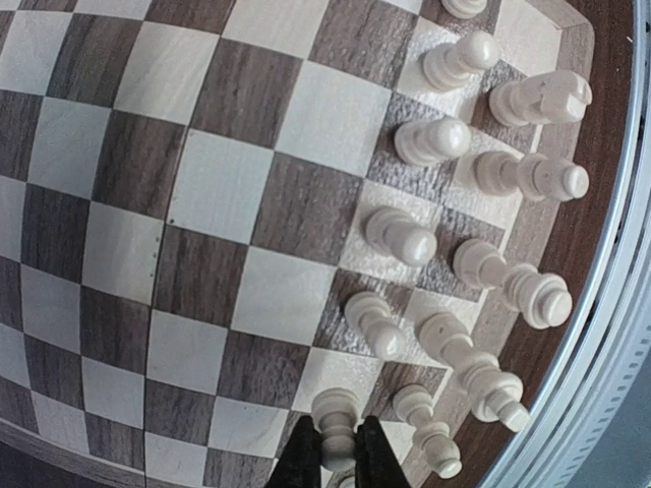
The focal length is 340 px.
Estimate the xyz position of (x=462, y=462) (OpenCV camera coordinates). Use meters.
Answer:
(0.085, 0.138, 0.189)

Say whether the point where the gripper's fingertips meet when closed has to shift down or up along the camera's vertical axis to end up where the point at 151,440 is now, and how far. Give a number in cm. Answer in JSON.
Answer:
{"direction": "down", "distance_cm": 2.8}

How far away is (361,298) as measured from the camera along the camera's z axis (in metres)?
0.112

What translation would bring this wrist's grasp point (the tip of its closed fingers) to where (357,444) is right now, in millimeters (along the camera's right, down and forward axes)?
(5, -3, -12)

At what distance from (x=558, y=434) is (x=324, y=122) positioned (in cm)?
27.2

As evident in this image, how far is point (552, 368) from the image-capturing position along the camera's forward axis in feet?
0.590

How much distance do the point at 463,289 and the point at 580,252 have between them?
99 millimetres

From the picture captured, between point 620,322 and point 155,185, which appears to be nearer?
point 155,185

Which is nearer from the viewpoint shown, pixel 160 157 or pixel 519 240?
pixel 160 157

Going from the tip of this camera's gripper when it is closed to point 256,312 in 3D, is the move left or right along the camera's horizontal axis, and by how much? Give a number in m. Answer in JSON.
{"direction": "left", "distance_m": 0.027}

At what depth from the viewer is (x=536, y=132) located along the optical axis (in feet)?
0.370

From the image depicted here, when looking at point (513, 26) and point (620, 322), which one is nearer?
point (513, 26)

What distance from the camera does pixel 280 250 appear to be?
0.108m

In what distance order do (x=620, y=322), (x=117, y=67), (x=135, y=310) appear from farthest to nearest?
(x=620, y=322)
(x=135, y=310)
(x=117, y=67)

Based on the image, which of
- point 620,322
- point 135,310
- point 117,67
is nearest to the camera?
point 117,67

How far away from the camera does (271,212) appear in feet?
0.344

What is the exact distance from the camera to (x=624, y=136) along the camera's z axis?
148 mm

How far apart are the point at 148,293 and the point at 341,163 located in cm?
7.7

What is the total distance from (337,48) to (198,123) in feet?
0.160

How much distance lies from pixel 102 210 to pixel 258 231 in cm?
5.4

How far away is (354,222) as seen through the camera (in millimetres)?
110

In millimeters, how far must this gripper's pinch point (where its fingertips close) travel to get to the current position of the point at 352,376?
33

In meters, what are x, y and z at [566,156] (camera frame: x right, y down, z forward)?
(0.097, -0.041, 0.117)

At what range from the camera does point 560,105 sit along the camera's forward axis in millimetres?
77

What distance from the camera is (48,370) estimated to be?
0.103 meters

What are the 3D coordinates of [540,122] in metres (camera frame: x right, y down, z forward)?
(0.067, -0.043, 0.093)

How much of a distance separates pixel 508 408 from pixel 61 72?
170mm
